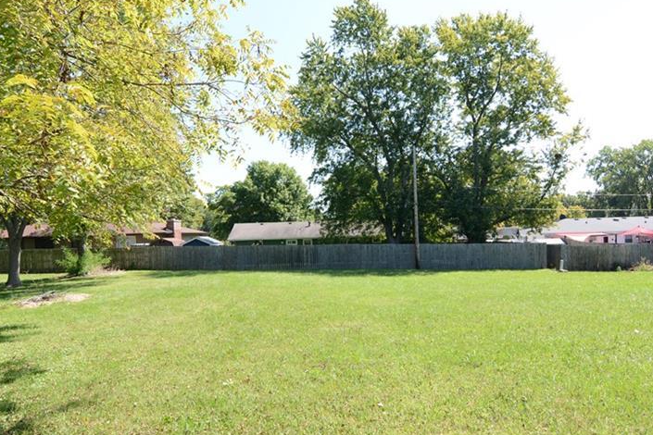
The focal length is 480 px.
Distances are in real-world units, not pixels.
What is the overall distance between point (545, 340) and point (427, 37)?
30918 millimetres

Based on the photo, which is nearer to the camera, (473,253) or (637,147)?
(473,253)

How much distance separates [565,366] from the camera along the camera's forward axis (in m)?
6.04

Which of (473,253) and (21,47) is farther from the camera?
(473,253)

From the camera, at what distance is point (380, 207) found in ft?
114

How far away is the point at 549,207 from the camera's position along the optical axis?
32.5m

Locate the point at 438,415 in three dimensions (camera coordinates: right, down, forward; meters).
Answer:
(1.12, 1.98, 4.64)

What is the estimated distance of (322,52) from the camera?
3402cm

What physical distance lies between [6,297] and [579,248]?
91.4 feet

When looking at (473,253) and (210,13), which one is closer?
(210,13)

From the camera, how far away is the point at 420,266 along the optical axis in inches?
1165

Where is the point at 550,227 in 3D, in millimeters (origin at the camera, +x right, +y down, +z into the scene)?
(16175, 748, 34081)

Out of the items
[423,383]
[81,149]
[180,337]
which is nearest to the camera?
[81,149]

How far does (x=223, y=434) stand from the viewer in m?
4.37

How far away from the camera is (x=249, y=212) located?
193 feet

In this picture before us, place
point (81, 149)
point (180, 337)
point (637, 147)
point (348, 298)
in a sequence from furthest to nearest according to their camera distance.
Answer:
point (637, 147)
point (348, 298)
point (180, 337)
point (81, 149)

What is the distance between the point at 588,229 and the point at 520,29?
2697cm

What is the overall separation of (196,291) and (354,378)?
1236 centimetres

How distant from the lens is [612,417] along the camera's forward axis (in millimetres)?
4375

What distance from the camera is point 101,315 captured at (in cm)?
1210

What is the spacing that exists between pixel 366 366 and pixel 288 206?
53593 millimetres

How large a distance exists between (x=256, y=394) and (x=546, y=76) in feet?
110

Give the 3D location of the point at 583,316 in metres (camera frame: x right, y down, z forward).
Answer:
(5.39, 2.09, 9.77)
